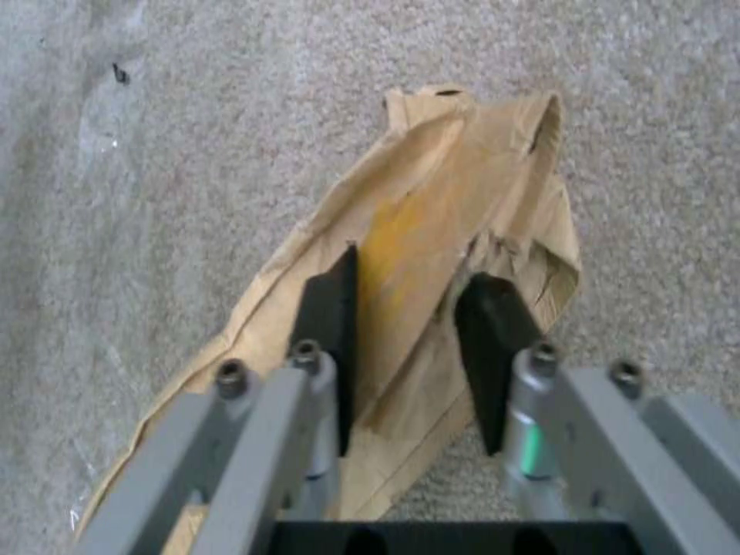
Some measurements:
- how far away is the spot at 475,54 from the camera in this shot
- About 0.170 m
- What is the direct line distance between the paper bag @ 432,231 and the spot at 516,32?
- About 0.093 m
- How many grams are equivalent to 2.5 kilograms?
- 2,500 grams
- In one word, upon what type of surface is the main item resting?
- Carpet
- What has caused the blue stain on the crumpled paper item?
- The stain on the paper is yellow-orange rather than blue, and its cause is not evident.
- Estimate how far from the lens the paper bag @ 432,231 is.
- About 0.124 m
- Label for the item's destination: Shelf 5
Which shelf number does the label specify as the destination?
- Shelf 5
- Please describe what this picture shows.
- A two-fingered gripper is positioned over a crumpled brown paper item with a yellow-orange stain, which lies on a greyish carpet.
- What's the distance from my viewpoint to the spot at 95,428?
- About 0.216 m
